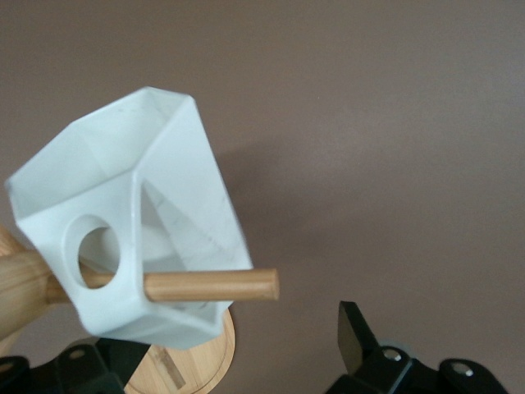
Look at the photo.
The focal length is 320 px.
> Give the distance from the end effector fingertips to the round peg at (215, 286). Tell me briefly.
Measured at the fingertips, my distance to the round peg at (215, 286) is 7.5 cm.
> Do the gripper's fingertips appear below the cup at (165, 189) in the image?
Yes.
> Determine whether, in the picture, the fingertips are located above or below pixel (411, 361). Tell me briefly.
The fingertips appear above pixel (411, 361) in the picture.
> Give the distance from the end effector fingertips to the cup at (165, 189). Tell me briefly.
Measured at the fingertips, my distance to the cup at (165, 189) is 8.6 cm.
